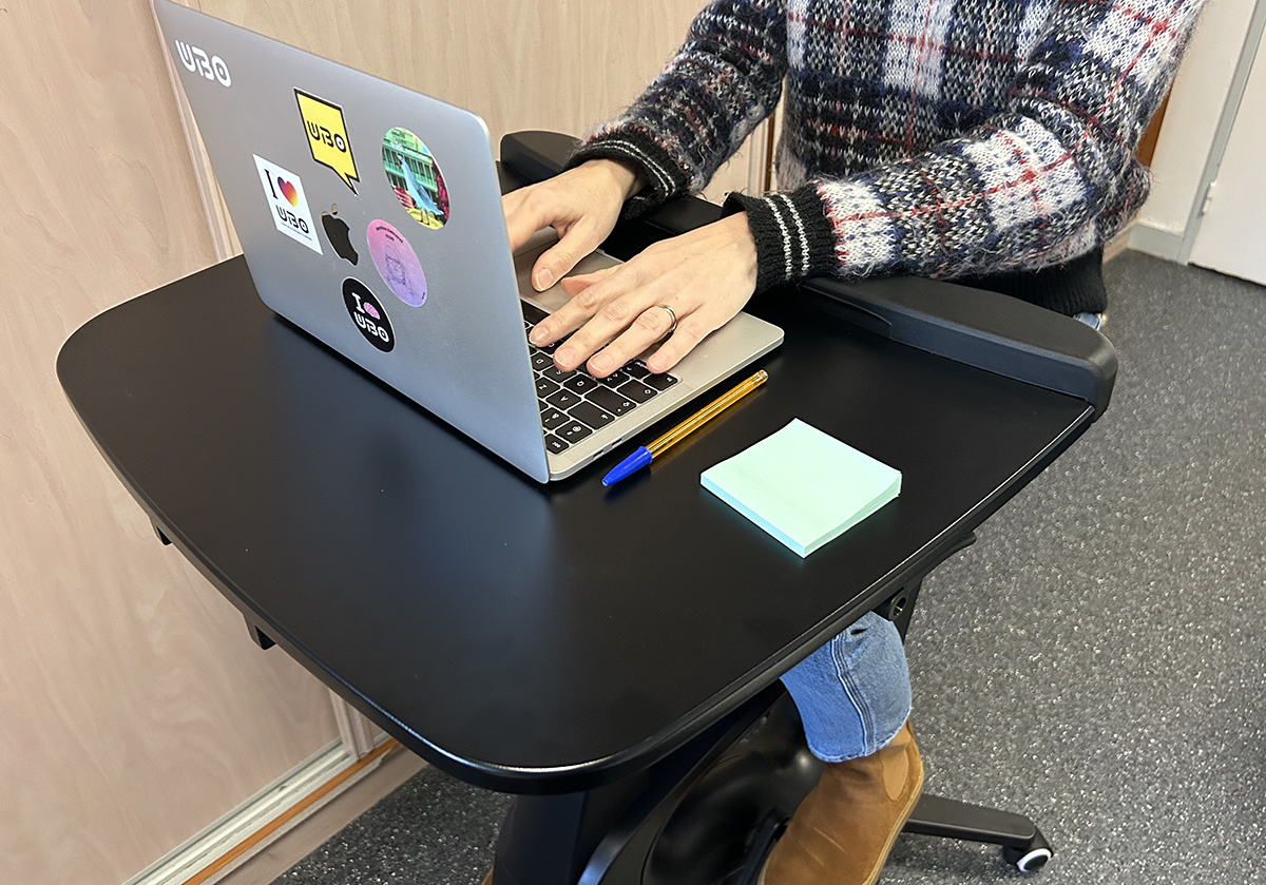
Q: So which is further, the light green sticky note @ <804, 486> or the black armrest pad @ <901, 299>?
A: The black armrest pad.
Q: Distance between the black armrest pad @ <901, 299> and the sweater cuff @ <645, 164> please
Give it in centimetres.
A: ~23 centimetres.
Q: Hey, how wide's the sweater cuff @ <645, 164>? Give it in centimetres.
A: ~7 centimetres.
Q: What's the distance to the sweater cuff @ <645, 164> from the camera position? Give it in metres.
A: ~1.00 metres.
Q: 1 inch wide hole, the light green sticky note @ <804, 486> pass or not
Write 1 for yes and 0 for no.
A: 0
